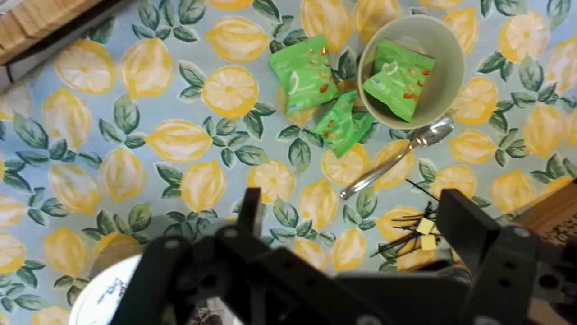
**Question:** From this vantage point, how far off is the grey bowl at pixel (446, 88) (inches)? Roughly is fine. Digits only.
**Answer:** 18

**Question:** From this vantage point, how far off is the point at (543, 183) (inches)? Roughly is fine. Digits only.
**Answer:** 22

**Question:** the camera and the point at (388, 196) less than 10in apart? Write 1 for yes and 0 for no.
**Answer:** 0

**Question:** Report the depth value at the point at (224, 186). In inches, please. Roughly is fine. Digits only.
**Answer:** 21

